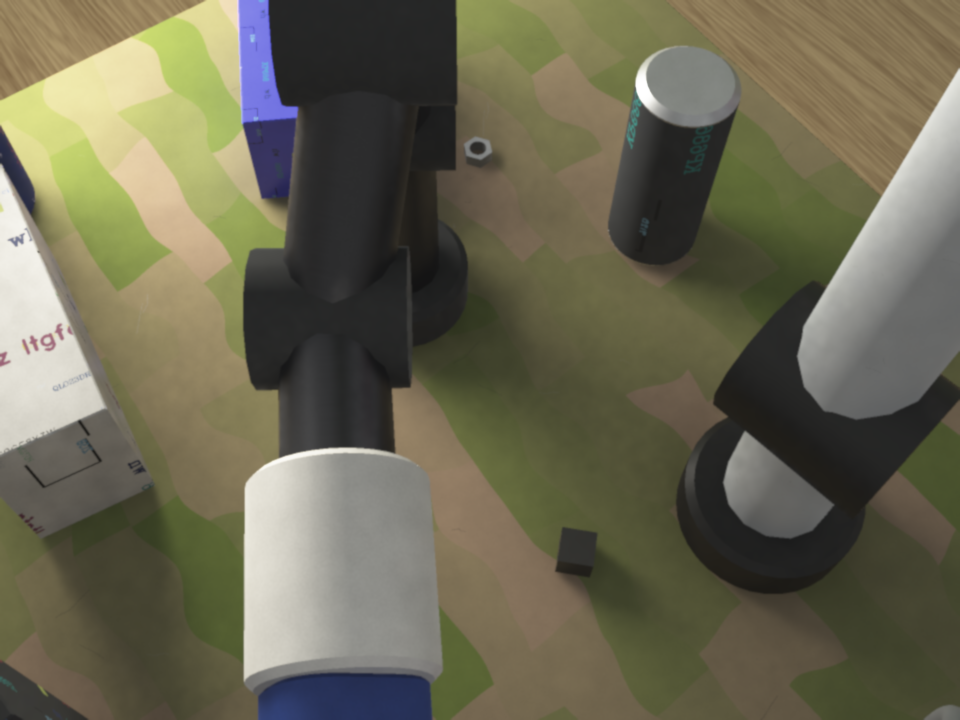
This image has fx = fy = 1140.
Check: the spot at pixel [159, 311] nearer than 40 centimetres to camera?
No

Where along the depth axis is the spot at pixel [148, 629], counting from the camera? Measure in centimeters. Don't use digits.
Fifty-seven centimetres

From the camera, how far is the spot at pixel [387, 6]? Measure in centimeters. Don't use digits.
Thirty-eight centimetres

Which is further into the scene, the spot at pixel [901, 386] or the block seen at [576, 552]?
The block seen at [576, 552]

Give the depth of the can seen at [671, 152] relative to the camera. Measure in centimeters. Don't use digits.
Fifty-eight centimetres

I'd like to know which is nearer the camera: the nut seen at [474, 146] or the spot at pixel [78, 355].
The spot at pixel [78, 355]

